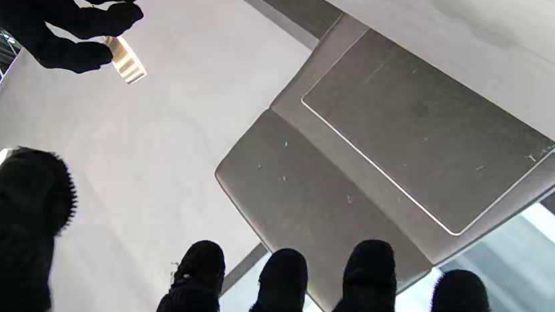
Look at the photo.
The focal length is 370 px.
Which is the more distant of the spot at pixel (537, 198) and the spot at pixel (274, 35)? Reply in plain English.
When the spot at pixel (537, 198) and the spot at pixel (274, 35) are compared by camera distance, the farther is the spot at pixel (274, 35).
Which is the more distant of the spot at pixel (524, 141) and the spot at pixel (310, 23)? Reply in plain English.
When the spot at pixel (524, 141) and the spot at pixel (310, 23) are compared by camera distance, the farther is the spot at pixel (310, 23).
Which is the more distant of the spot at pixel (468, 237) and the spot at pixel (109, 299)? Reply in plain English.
When the spot at pixel (468, 237) and the spot at pixel (109, 299) are compared by camera distance, the farther is the spot at pixel (109, 299).
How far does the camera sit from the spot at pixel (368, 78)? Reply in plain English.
Seen from the camera, the spot at pixel (368, 78) lies at a depth of 22.8 in.
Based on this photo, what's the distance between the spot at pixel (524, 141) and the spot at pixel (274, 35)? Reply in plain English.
From the spot at pixel (524, 141) to the spot at pixel (274, 35) it is 16.3 in.
